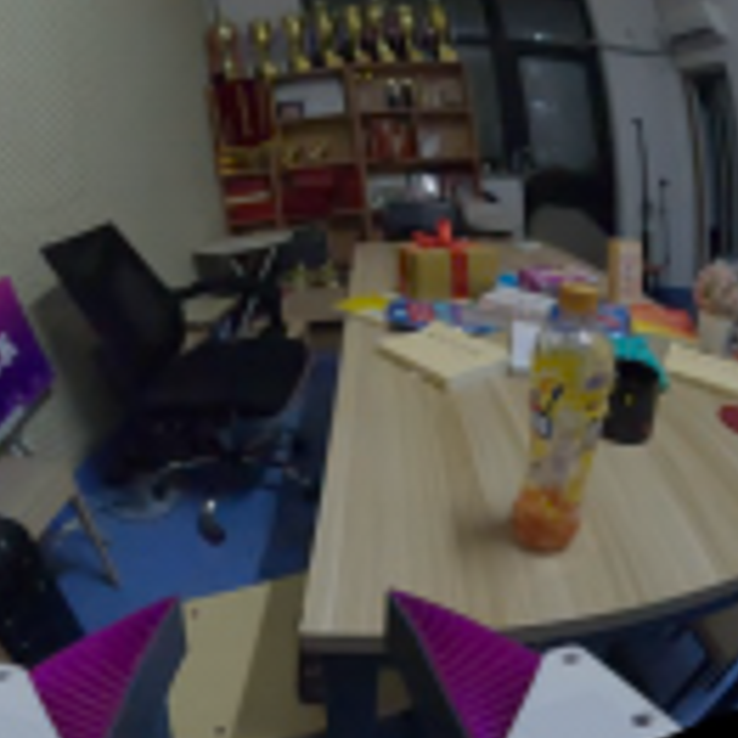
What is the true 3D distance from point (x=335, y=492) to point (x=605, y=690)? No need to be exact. ~0.4 meters
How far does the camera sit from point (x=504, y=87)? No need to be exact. ~3.1 meters
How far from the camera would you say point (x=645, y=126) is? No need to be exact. ~3.1 meters
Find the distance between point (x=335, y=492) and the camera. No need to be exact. ~0.5 meters
